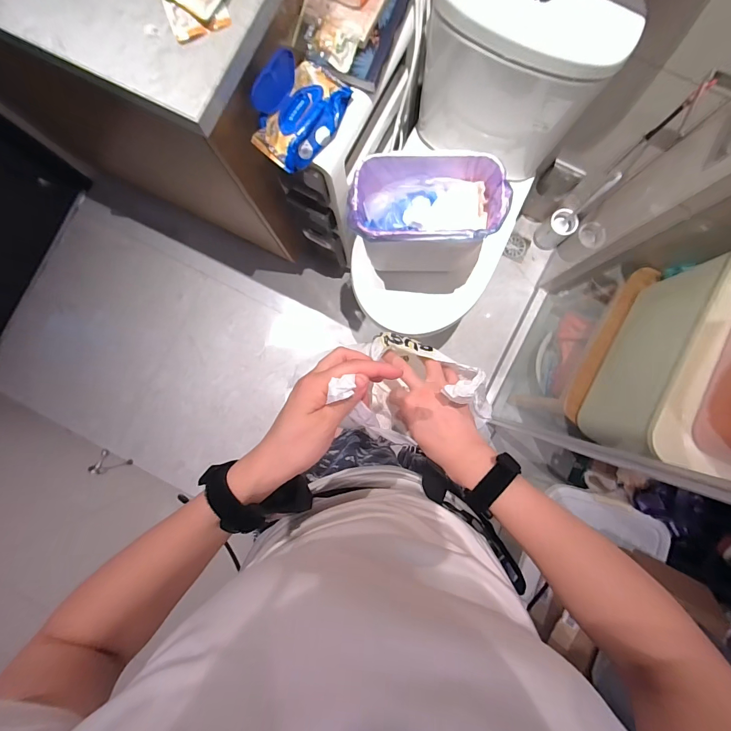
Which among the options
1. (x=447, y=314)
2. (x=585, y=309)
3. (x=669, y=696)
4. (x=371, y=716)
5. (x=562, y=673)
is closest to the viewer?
(x=371, y=716)

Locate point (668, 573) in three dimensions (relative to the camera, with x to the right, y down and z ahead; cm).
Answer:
(76.8, 52.6, 90.8)

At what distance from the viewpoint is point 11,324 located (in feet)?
4.817

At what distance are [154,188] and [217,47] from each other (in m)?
1.047

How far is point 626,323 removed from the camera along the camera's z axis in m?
0.875

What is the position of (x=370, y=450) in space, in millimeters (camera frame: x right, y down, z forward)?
(8, 139, 589)

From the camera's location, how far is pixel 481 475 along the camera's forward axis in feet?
1.161

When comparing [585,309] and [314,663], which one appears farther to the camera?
[585,309]

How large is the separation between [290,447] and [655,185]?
1.232 m

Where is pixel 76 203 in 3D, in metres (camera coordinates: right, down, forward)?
(-1.170, -0.656, 1.453)

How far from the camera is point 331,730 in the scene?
149 millimetres

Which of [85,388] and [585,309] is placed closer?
[585,309]

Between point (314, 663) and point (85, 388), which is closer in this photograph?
point (314, 663)

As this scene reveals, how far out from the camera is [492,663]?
17.8cm

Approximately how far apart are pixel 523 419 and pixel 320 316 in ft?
2.854

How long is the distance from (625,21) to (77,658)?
106.2cm

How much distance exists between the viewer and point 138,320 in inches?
57.57

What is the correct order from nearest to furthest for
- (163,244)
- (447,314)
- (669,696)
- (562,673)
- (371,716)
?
(371,716) → (562,673) → (669,696) → (447,314) → (163,244)

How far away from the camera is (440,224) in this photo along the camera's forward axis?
0.730 metres

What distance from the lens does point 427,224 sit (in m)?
0.720

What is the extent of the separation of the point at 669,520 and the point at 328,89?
1.362 metres

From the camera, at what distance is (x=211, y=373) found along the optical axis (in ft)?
4.542

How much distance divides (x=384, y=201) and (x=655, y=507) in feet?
3.610
